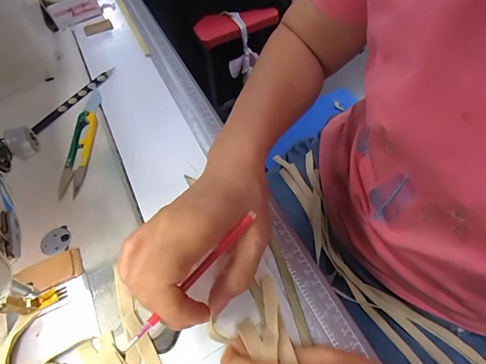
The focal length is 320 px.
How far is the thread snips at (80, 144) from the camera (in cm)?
33.9
